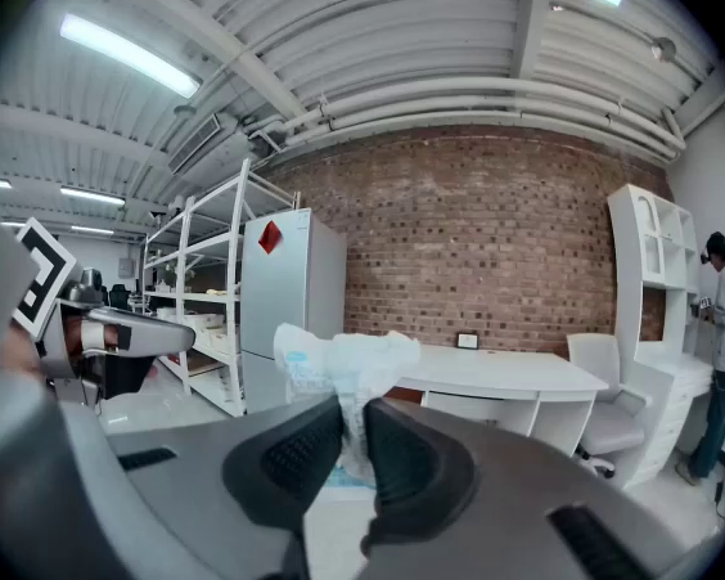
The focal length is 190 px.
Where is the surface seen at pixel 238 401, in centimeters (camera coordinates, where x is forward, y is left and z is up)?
(111.4, 89.3, -79.2)

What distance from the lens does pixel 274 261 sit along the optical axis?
3.452ft

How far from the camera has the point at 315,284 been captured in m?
1.08

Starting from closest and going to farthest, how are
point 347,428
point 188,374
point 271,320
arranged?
1. point 347,428
2. point 271,320
3. point 188,374

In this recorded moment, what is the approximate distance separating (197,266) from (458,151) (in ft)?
11.53

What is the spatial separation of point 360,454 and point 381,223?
61.53 inches

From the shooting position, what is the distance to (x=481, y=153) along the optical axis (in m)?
1.27

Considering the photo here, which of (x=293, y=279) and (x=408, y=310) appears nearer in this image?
(x=293, y=279)

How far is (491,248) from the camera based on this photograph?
123.3cm

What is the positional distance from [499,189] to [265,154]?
2.33 m

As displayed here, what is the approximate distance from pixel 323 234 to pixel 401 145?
115.2 centimetres

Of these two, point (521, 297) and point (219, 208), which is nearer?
point (521, 297)

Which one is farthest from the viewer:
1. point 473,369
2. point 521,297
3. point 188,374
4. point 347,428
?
point 188,374

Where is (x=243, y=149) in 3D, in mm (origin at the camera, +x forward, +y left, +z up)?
(1682, 1284, 1556)

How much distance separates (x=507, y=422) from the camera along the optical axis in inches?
34.01

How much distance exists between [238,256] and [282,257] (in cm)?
82.6

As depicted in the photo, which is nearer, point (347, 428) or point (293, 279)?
point (347, 428)

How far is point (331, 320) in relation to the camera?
1302mm

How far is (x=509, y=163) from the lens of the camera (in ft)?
3.90

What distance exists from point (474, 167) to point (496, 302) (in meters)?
1.06

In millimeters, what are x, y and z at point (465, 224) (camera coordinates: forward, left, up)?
(1300, -756, 488)

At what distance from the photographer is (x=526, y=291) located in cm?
113.6

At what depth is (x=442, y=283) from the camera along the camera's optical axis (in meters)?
1.34
